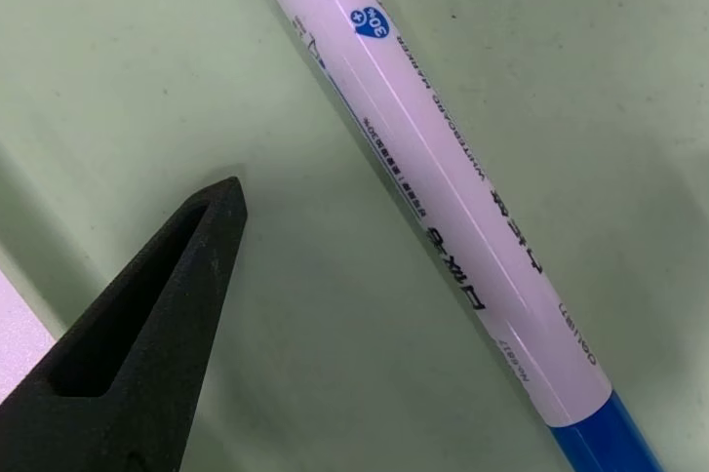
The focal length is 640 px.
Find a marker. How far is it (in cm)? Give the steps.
Position in the image: (329, 0)
Opposite edges: (447, 270), (518, 226)
Apparent span = sqrt((518 - 447)**2 + (270 - 226)**2) = 84 px
Real span ~ 1.6 cm
Distance = focal length * real span / apparent span = 640 * 1.6 / 84 = 12.2 cm
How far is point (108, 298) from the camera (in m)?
0.085
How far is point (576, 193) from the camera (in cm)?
13.5
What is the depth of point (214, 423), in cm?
12.9
